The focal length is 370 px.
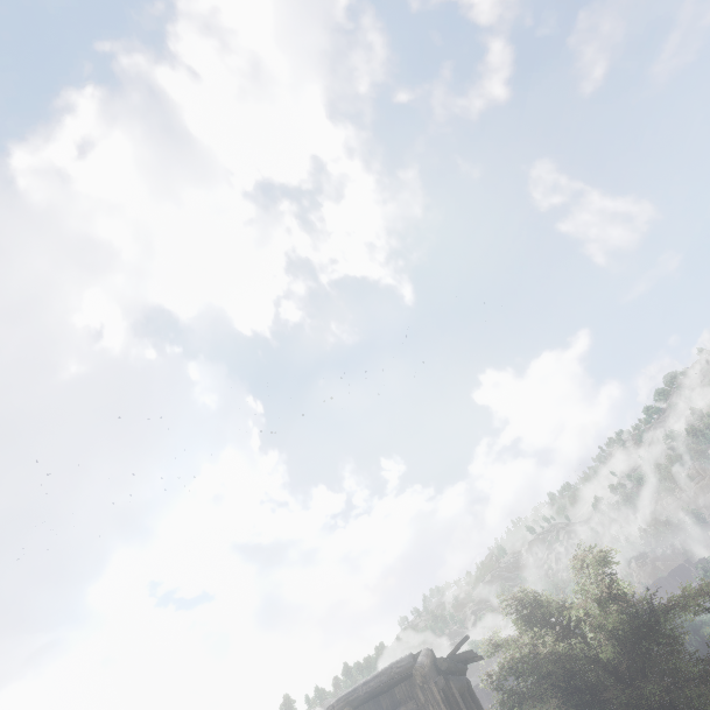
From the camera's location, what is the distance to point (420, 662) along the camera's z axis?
34.2 ft

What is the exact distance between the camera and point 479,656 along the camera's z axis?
47.1 feet

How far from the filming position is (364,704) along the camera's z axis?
10.1 metres

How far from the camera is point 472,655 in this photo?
12948 mm

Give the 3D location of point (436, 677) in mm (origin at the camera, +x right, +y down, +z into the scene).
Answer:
(2450, 9799, 11020)

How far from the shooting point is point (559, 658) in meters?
17.8

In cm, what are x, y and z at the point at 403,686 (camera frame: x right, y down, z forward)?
(135, 922, 1011)

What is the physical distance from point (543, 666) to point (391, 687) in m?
11.9

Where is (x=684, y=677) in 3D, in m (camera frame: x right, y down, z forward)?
(16.37, 16.20, 18.27)

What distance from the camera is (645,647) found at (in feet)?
55.4

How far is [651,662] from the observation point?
60.1ft

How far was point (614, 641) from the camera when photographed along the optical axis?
16.4 m

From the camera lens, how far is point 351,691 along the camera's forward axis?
10.4 meters
